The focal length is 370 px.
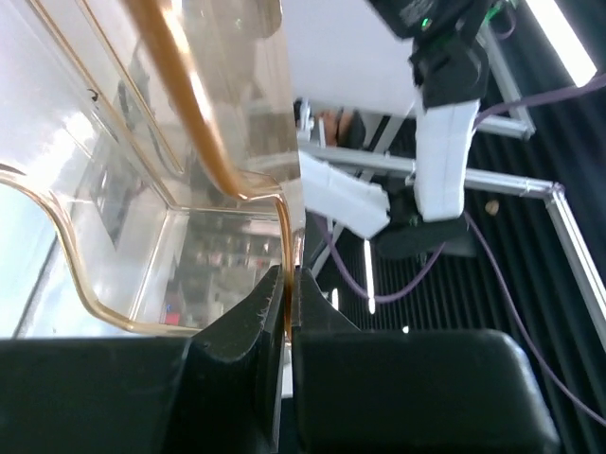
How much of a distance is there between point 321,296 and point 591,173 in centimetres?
289.0

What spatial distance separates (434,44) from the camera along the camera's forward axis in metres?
0.328

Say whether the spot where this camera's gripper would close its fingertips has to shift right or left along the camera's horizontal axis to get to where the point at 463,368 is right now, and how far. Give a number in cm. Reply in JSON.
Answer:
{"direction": "right", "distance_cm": 2.0}

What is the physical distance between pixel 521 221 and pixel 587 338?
3.279 ft

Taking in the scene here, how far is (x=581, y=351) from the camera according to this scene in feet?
7.887

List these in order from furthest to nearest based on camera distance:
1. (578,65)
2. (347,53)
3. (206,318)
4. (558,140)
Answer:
(558,140), (578,65), (347,53), (206,318)

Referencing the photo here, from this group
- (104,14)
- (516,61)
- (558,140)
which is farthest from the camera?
(516,61)

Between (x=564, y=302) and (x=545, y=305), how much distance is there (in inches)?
5.40

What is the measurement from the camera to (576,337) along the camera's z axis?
8.022 ft

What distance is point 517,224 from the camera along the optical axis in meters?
3.039

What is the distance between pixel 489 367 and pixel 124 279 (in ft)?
0.539

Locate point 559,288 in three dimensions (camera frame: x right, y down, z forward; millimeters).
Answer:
(1800, 432, 2618)

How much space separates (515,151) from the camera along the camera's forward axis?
3.072m

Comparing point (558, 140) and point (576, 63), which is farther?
point (558, 140)

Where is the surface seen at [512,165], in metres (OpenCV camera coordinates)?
(1.701, -0.508, 3.039)

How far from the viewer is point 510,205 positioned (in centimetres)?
315.9

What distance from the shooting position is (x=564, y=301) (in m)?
2.571

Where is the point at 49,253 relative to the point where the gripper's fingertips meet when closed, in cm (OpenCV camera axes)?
(-20.8, 0.4, 15.8)

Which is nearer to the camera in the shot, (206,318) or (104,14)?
(104,14)

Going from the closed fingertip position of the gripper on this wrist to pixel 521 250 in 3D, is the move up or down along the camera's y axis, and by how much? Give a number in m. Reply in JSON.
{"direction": "down", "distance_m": 0.167}

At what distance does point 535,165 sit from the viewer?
110.68 inches

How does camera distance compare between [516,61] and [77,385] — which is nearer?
[77,385]

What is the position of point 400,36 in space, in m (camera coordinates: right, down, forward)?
(0.084, -0.172, 0.330)

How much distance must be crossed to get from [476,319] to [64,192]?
368.2 centimetres

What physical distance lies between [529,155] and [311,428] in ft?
11.084

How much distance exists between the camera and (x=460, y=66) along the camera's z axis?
0.333m

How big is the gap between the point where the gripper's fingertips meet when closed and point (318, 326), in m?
0.066
